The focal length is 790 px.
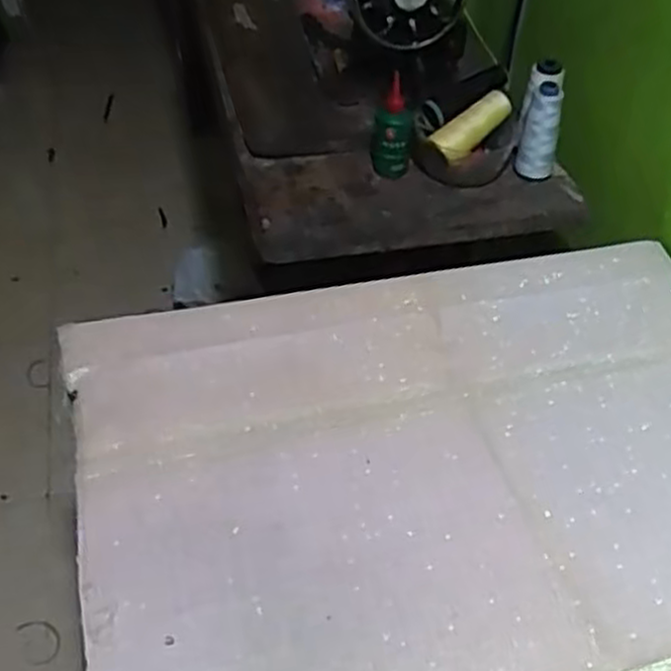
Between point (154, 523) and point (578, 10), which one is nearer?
point (154, 523)

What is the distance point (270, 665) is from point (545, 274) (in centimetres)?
45.4

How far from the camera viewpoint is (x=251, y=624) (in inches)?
21.56

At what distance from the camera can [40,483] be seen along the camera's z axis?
4.912 feet

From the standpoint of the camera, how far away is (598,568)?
1.846 feet

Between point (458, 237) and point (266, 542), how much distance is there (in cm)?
42.7

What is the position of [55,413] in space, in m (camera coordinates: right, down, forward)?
(-0.517, 0.147, 1.565)

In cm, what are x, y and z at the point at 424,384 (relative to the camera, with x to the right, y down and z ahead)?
(8.0, 4.3, 69.3)

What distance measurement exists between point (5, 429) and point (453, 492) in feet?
3.948

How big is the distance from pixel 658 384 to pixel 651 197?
0.766 feet

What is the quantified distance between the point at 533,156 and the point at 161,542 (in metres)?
0.586

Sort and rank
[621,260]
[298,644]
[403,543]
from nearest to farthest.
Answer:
[298,644]
[403,543]
[621,260]

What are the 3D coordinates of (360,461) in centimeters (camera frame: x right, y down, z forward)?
(2.2, 10.2, 64.2)

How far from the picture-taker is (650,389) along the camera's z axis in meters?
0.682

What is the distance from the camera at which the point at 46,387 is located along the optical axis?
164.3cm

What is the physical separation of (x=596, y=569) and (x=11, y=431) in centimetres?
129.8

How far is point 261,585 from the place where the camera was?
0.570 m

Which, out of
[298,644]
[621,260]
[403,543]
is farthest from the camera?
[621,260]

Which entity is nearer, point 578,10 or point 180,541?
point 180,541

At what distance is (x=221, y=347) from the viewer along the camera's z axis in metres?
0.725

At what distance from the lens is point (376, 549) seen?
0.590 m

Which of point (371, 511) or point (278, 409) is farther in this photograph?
point (278, 409)

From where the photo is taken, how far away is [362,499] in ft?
2.029
